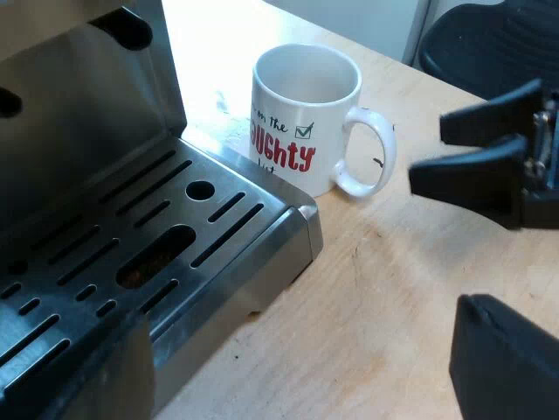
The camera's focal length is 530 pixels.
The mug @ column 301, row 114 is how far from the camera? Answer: around 36.4 cm
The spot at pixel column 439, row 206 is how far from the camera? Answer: around 44.3 cm
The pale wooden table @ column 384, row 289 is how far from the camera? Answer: around 38.0 cm
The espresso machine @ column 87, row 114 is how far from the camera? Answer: around 31.3 cm
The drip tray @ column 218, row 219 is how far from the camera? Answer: around 33.1 cm
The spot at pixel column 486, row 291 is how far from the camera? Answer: around 38.8 cm
